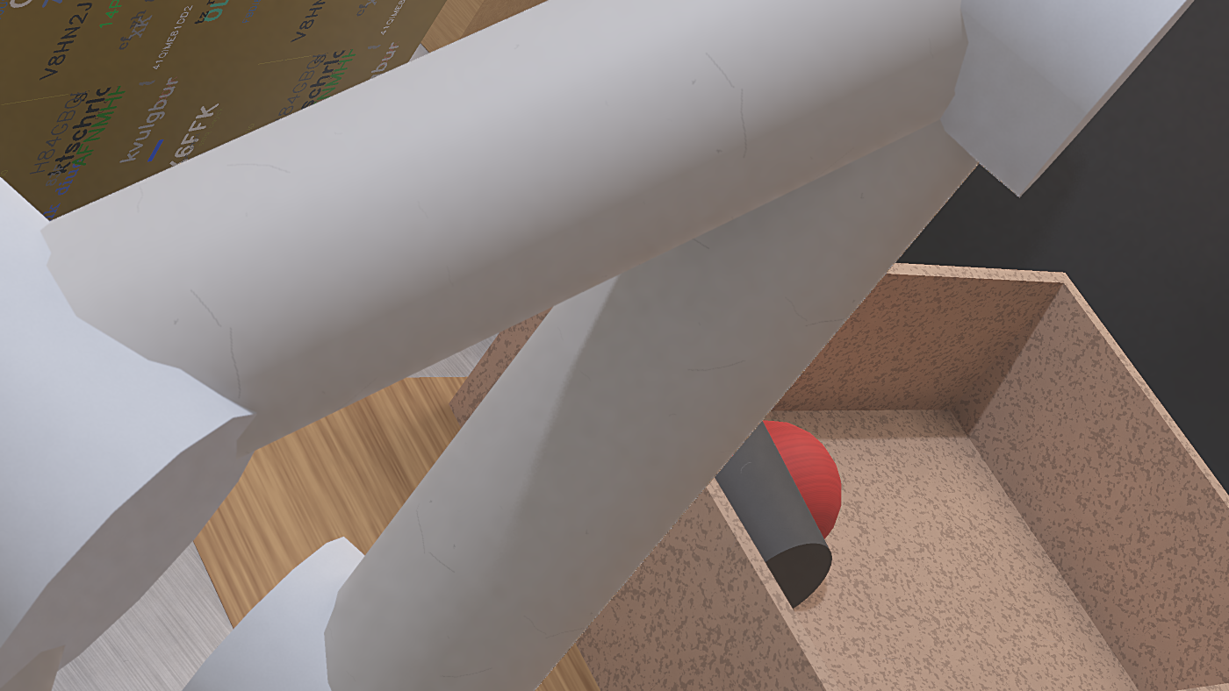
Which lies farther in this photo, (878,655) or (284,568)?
(878,655)

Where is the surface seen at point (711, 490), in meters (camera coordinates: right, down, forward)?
(0.044, 0.066, 1.063)

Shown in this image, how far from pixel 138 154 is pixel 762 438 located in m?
0.577

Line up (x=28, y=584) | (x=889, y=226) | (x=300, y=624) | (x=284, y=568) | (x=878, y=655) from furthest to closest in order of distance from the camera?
1. (x=878, y=655)
2. (x=284, y=568)
3. (x=300, y=624)
4. (x=889, y=226)
5. (x=28, y=584)

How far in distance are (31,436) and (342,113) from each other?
118 millimetres

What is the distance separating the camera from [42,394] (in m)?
0.540

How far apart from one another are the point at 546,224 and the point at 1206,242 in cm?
97.3

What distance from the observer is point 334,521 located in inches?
43.25

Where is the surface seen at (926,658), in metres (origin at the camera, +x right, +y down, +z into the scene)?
(0.169, 0.170, 1.265)

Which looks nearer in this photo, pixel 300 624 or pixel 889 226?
pixel 889 226

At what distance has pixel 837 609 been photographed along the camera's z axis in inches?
49.34

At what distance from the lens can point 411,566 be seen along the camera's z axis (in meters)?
0.765

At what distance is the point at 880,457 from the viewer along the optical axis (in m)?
1.381

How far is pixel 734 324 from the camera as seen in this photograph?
0.692 metres

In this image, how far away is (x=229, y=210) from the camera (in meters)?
0.572

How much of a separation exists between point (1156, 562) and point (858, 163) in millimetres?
746

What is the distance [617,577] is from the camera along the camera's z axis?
75.9 cm

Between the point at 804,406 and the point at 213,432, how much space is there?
2.752ft

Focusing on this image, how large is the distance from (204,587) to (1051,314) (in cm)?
59.6

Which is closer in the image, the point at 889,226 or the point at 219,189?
the point at 219,189

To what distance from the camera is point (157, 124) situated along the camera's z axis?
151.5cm

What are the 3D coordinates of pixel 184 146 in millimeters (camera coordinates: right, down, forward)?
(-288, -134, 1560)

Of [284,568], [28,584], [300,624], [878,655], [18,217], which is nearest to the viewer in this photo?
[28,584]
